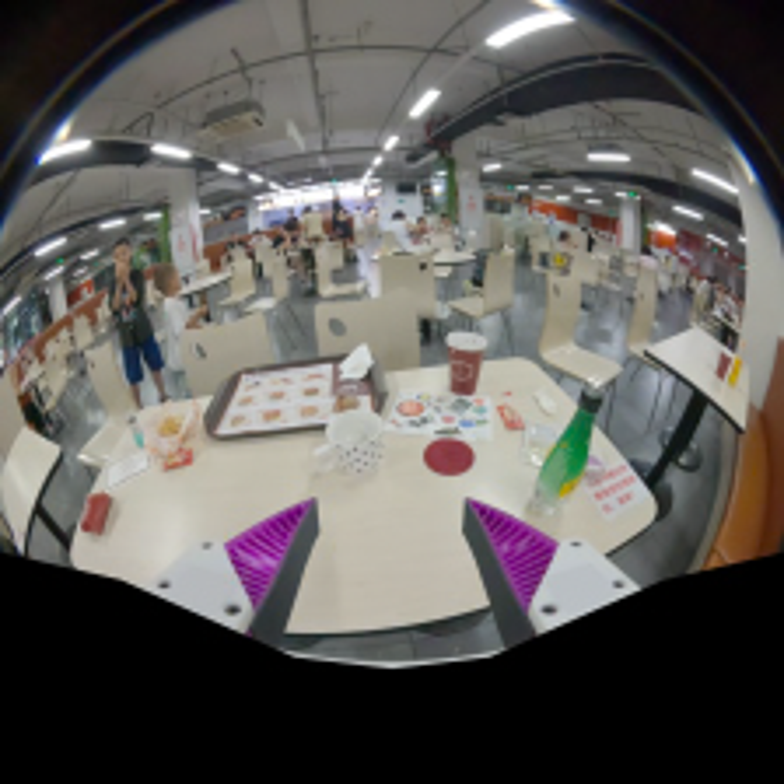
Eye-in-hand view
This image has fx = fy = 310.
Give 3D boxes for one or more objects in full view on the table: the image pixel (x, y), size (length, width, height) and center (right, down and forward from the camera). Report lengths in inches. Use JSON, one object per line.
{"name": "green bottle", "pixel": [565, 463], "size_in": [2.2, 1.6, 8.2], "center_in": [8.8, 3.9, 13.7]}

